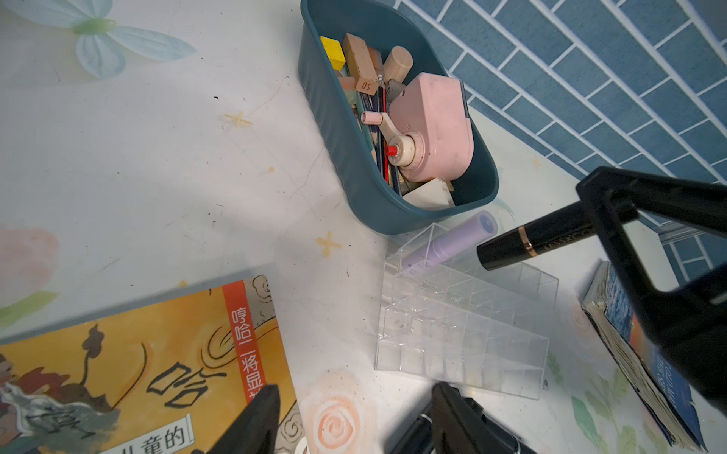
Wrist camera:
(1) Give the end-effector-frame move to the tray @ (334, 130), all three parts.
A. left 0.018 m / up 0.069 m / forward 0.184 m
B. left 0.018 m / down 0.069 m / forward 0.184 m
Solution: A
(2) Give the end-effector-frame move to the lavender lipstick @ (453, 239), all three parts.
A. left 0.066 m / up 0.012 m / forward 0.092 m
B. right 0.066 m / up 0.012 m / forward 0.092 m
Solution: B
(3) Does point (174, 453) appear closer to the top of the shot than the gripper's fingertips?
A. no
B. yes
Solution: A
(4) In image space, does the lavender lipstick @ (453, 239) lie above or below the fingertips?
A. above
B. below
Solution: A
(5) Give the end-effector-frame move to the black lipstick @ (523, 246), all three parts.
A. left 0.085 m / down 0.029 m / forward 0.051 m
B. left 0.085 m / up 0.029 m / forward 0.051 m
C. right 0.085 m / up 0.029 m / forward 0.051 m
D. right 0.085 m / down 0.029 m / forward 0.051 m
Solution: C
